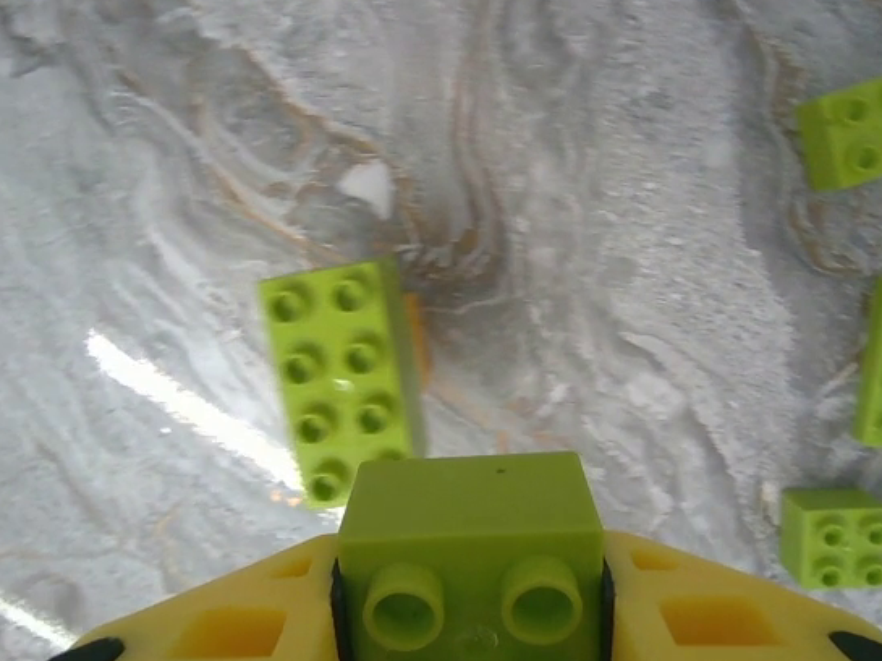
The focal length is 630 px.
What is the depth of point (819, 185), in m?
0.23
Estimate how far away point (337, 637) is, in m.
0.07
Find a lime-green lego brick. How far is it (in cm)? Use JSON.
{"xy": [473, 577], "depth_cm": 7.7}
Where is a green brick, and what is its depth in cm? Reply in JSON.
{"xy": [837, 532], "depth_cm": 23.0}
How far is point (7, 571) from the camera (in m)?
0.26
